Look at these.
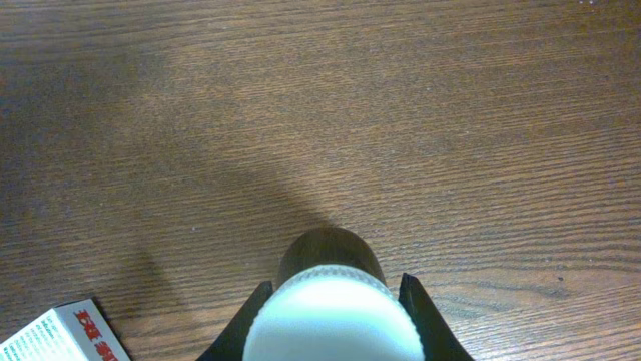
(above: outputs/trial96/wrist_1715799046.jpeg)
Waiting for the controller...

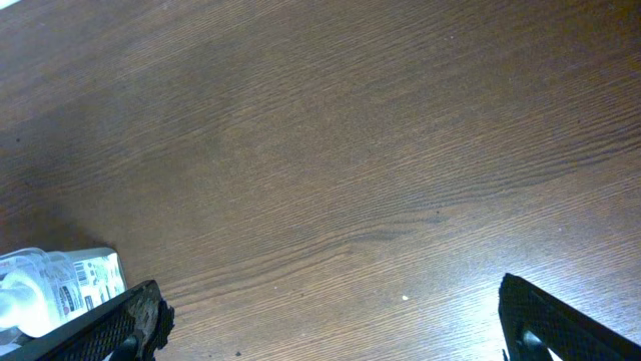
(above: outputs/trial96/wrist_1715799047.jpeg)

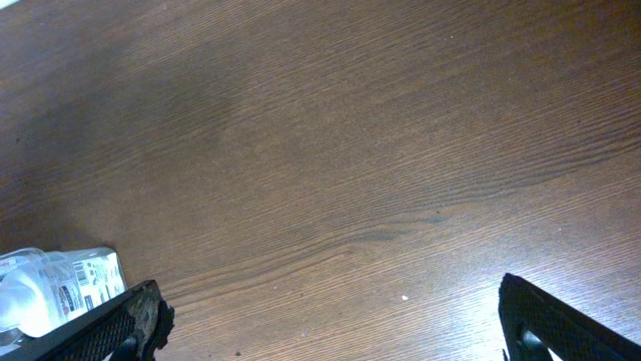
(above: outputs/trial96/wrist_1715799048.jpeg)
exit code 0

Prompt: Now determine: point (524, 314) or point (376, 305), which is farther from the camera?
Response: Point (376, 305)

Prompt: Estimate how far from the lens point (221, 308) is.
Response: Approx. 34.1 centimeters

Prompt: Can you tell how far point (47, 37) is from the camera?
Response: Approx. 38.9 centimeters

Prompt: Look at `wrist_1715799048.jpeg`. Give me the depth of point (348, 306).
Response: Approx. 32.7 centimeters

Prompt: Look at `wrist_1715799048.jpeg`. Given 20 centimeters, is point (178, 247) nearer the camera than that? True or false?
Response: False

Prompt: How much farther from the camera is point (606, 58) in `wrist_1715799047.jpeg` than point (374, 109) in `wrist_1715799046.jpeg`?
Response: 13.2 centimeters

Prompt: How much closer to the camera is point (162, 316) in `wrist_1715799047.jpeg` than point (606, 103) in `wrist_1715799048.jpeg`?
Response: 22.0 centimeters

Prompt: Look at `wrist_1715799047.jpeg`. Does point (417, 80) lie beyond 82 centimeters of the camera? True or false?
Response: False

